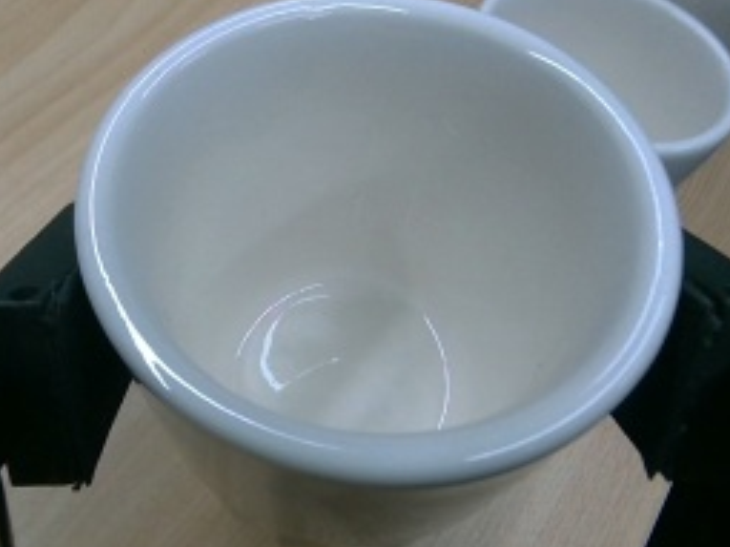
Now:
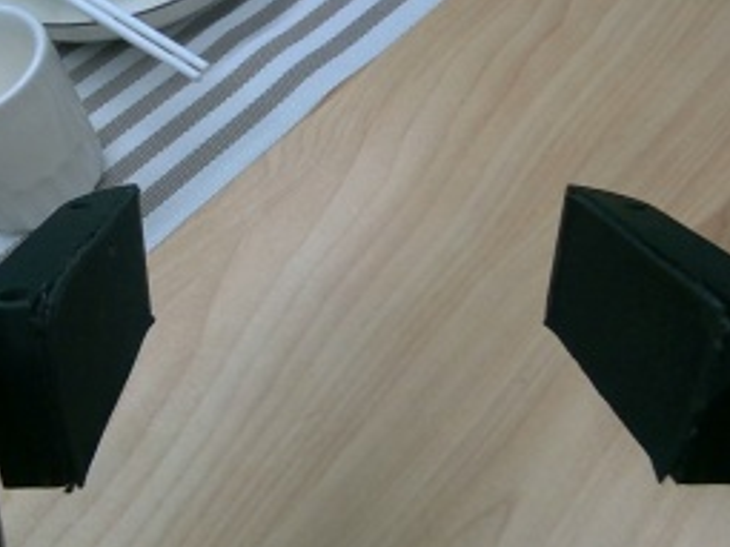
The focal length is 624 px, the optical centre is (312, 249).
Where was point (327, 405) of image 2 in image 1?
out of view
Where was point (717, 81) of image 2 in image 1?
out of view
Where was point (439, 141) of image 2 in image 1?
[175, 1]
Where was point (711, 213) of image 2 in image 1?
hidden
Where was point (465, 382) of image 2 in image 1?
hidden
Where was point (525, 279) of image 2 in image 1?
hidden
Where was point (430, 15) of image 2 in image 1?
out of view
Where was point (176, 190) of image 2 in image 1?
out of view
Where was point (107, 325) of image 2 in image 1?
on the gripper
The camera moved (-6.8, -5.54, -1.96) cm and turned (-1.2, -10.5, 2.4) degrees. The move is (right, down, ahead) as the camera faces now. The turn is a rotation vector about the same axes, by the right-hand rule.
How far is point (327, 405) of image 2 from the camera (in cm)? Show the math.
In image 1: out of view, so can't triangulate
Estimated depth ≈ 21.2 cm
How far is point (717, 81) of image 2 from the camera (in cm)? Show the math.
In image 1: out of view, so can't triangulate
Estimated depth ≈ 27.7 cm
